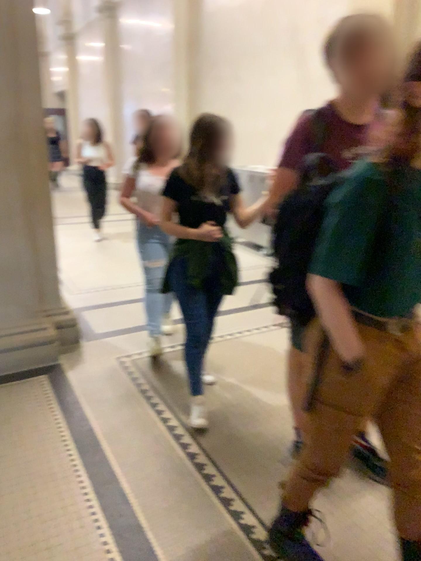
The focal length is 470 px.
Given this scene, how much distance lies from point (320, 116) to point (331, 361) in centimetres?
94

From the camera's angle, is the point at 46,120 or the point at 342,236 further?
the point at 46,120

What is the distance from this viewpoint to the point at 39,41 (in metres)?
2.86

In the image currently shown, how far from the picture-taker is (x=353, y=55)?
156 centimetres

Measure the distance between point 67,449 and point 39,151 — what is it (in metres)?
1.77

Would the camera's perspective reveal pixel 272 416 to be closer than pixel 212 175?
No

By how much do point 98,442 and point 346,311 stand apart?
1559mm

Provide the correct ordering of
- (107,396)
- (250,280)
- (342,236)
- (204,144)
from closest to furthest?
(342,236), (204,144), (107,396), (250,280)

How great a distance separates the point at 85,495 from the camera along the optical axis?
76.5 inches

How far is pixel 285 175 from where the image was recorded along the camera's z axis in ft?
5.58

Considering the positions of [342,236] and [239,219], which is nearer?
[342,236]

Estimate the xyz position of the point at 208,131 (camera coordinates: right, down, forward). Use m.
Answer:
(-0.01, -0.68, 2.19)

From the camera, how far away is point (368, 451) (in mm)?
2068

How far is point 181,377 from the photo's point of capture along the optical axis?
2.88m

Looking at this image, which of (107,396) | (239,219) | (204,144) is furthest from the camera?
(107,396)

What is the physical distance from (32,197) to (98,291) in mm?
1531

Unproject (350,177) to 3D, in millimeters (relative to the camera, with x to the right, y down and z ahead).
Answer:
(320, -233, 1085)

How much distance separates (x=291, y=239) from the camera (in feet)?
4.39

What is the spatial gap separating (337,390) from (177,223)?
1372 millimetres

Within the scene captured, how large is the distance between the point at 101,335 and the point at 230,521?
193 centimetres

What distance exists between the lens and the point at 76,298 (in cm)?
413

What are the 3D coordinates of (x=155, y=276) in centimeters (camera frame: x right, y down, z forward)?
(-37, -2, 315)

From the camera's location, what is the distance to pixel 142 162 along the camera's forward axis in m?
3.05
